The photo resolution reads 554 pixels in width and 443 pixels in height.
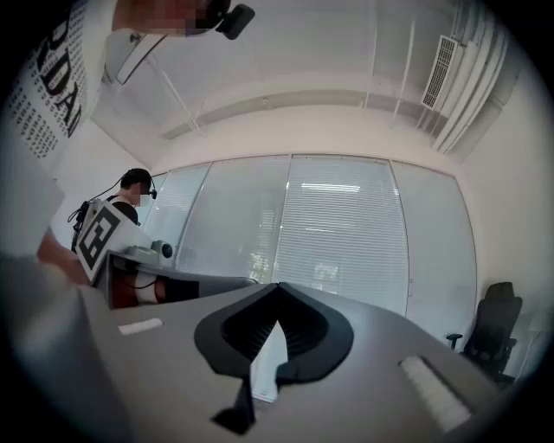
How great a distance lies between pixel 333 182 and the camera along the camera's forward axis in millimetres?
1135

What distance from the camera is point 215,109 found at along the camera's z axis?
1722mm

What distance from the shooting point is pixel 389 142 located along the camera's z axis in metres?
1.178

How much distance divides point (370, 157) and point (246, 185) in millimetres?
1352

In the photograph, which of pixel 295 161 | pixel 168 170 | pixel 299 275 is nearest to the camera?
pixel 299 275

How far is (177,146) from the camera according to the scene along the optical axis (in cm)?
201.2

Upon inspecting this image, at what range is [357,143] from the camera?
4.078 feet

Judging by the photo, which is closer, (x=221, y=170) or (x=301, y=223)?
(x=301, y=223)

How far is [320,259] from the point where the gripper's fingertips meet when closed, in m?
0.931

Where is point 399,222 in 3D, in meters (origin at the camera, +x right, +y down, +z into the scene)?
(1.053, 0.037, 0.894)

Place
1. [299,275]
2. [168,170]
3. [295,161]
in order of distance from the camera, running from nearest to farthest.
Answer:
1. [299,275]
2. [295,161]
3. [168,170]

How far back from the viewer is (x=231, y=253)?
3.596ft

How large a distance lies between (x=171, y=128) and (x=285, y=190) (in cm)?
285.8

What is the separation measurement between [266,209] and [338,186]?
0.697 meters

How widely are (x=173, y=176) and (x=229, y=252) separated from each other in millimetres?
1665

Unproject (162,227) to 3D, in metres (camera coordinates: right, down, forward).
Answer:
(-1.513, 0.113, 1.386)

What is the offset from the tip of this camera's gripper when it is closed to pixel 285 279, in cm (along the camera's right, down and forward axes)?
(6.3, 41.3, 83.1)

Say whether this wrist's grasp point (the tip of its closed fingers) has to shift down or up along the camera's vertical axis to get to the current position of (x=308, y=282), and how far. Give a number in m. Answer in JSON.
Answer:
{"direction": "down", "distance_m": 0.420}

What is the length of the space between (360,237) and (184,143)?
3072 millimetres

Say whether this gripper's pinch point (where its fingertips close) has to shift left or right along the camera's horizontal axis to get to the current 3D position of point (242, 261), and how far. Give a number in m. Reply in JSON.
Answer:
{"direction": "left", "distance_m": 0.288}

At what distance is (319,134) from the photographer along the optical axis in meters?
1.380

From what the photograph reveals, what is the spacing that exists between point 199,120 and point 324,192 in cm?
259.7

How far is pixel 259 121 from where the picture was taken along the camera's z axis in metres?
1.695

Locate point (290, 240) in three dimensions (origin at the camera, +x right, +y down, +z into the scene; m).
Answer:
(0.100, 0.180, 1.033)

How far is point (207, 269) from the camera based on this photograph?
1.086m

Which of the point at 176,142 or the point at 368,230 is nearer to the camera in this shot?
the point at 368,230
